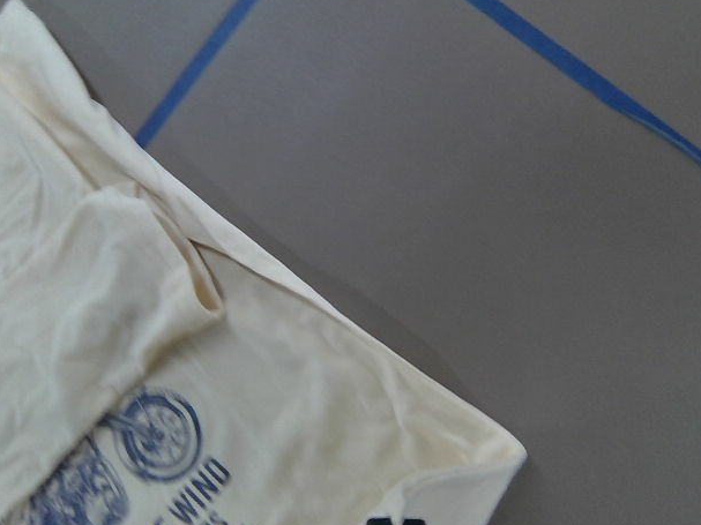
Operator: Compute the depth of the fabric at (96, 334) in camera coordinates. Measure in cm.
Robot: 30 cm.
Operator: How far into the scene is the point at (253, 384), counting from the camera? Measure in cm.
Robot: 29 cm.
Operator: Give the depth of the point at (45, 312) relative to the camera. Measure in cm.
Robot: 31 cm.
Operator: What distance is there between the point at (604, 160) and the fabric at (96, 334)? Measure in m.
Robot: 0.29 m.
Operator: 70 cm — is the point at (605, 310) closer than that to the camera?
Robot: Yes.
